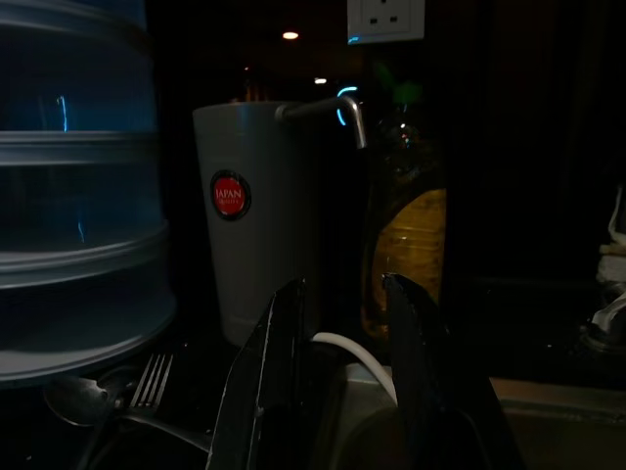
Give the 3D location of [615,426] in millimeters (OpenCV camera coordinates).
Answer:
(275, 178, 350)

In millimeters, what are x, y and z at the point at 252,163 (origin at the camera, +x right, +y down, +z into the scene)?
(-55, -62, 370)

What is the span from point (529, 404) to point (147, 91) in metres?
0.532

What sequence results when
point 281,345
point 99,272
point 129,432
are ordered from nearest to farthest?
point 281,345 → point 129,432 → point 99,272

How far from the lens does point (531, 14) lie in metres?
0.399

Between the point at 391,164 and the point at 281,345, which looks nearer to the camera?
the point at 281,345

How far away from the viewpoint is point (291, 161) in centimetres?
37.7

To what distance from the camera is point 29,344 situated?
40.1 cm

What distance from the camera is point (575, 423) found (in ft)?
1.171

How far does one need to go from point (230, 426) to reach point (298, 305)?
3.5cm

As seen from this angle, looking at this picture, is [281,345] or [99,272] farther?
[99,272]

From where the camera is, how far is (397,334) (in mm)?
93

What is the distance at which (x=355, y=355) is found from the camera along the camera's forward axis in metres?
0.408

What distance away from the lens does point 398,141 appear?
392 millimetres

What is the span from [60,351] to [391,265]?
1.156 ft

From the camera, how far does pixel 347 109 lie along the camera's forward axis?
0.284m

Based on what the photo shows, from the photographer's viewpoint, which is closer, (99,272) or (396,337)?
(396,337)

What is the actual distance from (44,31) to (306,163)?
0.805 feet

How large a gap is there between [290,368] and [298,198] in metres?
0.321

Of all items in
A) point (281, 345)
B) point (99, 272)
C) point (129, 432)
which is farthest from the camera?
point (99, 272)

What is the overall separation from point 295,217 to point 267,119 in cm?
9.7

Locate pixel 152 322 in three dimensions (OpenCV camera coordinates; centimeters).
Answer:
(-18.1, 10.7, 44.7)

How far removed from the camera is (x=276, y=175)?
37.5 cm
